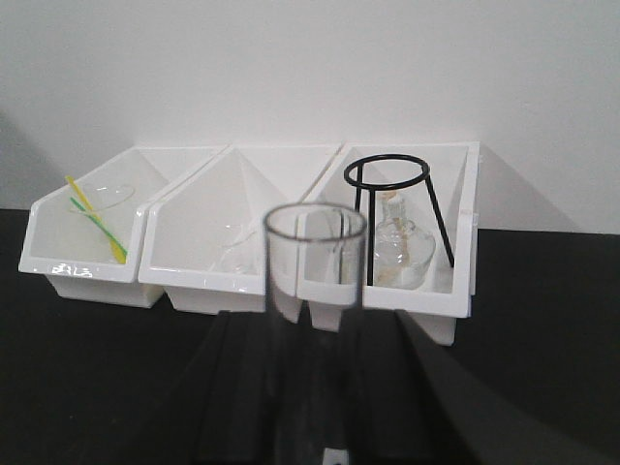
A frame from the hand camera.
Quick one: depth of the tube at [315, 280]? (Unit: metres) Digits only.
0.115
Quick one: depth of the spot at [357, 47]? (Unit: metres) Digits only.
0.534
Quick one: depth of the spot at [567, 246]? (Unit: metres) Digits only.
0.535
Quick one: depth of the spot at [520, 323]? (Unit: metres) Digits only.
0.439
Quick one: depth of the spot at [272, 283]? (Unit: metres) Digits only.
0.104
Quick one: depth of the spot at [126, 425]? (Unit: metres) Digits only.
0.393
